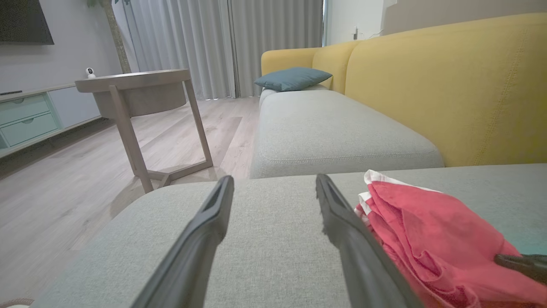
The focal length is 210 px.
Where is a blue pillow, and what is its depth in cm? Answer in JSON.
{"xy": [293, 78], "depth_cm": 160.6}
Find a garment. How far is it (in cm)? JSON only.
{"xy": [431, 239], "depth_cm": 19.0}
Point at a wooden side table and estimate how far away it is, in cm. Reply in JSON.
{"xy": [136, 85], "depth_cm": 76.3}
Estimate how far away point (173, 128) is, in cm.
209.1
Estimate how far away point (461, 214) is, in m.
0.220
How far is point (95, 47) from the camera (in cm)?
247.0
